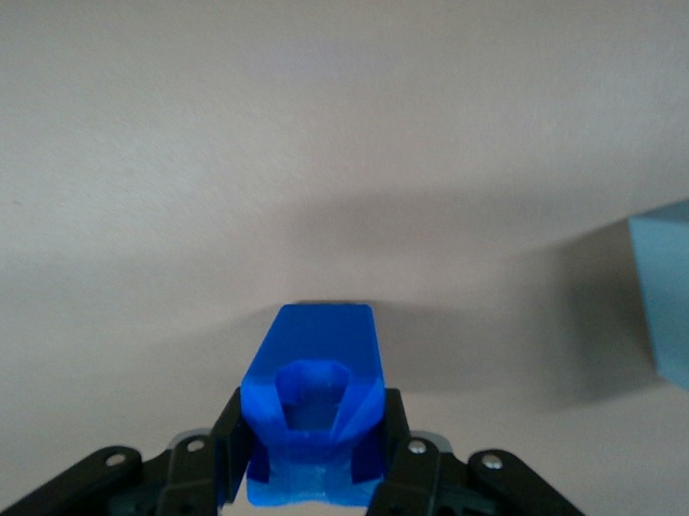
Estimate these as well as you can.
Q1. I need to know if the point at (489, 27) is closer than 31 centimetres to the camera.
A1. Yes.

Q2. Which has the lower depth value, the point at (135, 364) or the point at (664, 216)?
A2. Going with the point at (664, 216).

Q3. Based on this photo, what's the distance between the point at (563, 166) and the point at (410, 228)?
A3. It's about 8.2 centimetres.

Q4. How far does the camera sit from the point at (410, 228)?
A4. Maybe 21.2 centimetres.

